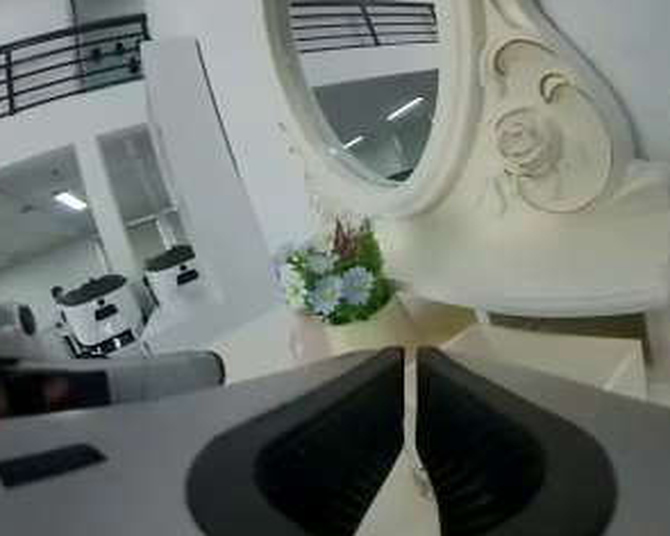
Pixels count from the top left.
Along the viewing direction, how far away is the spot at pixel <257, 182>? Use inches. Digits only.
49.4
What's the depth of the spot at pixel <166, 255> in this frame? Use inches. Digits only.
104.0
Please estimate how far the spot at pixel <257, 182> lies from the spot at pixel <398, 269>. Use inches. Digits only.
38.2
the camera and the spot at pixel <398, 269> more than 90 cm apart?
No
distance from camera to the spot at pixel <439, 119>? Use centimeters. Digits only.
34.4
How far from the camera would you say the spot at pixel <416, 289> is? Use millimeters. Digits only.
340
